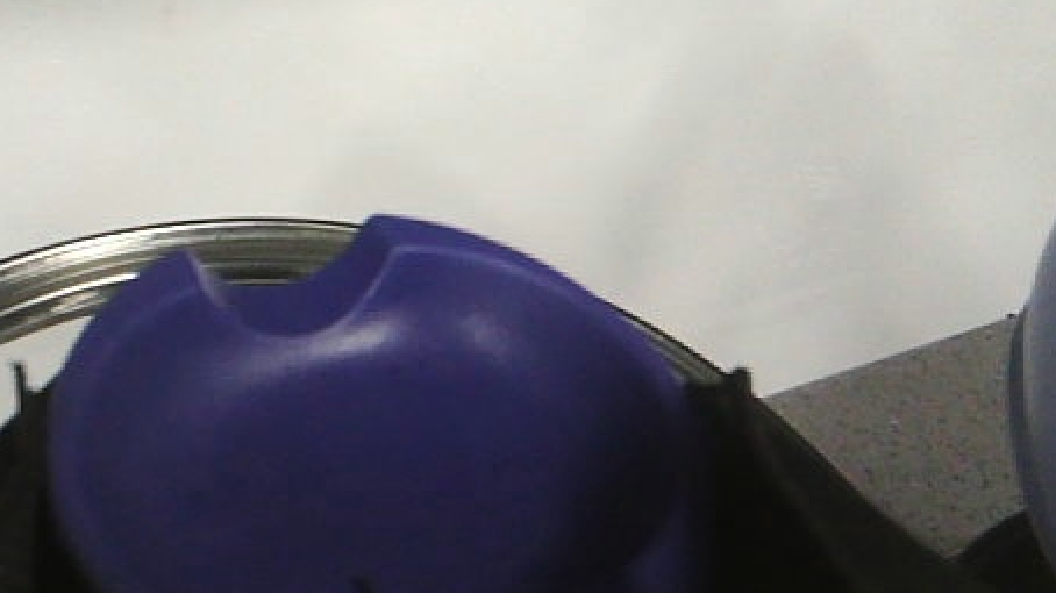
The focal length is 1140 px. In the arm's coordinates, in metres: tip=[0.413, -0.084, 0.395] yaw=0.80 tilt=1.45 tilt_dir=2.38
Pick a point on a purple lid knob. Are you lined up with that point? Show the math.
Purple lid knob: pixel (377, 494)
Spot straight below the gripper: (397, 454)
Error right in the picture: about -0.002 m
Error up in the picture: about -0.013 m
Picture right, in the arm's axes = (cos(yaw), sin(yaw)) = (cos(0.80), sin(0.80)) = (0.697, 0.717)
Picture up, in the arm's axes = (-sin(yaw), cos(yaw)) = (-0.717, 0.697)
Move = error right * picture right + error up * picture up = -0.002 * (0.697, 0.717) + (-0.013) * (-0.717, 0.697) = (0.008, -0.010) m
New position = tip + move = (0.413, -0.084) + (0.008, -0.010) = (0.421, -0.094) m
Distance to move = sqrt(0.008^2 + (-0.010)^2) = 0.013 m
Lined up (within 0.02 m)? 0.013 < 0.02, so yes
